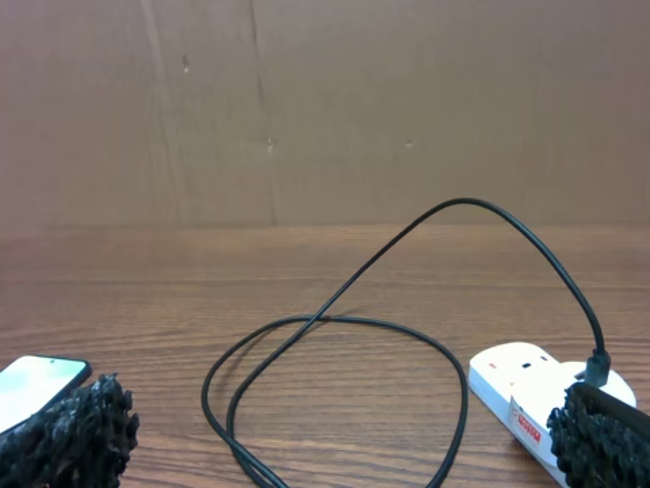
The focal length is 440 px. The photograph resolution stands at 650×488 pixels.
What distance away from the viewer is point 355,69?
55.2 cm

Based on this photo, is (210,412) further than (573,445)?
Yes

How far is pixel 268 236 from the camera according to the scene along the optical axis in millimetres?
620

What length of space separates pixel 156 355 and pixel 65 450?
0.353 meters

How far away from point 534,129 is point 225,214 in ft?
1.462

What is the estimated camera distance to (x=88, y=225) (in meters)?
0.706

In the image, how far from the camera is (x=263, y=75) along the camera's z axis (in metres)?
0.571

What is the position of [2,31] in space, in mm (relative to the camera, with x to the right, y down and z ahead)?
(-423, -278, 597)

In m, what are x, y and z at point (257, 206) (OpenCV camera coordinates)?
(-0.097, -0.055, 0.653)

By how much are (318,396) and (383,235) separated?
29.8 centimetres

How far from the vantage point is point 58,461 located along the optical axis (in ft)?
0.243

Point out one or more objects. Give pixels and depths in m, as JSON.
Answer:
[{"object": "socket", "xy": [526, 387], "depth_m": 0.267}, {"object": "phone", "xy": [10, 393], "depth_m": 0.364}]

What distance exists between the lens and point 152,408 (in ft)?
1.137

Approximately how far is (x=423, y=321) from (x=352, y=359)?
0.084 metres

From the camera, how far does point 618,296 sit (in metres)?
0.426

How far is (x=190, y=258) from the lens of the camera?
1.892ft

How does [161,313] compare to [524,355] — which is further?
[161,313]

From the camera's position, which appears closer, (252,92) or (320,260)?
(320,260)
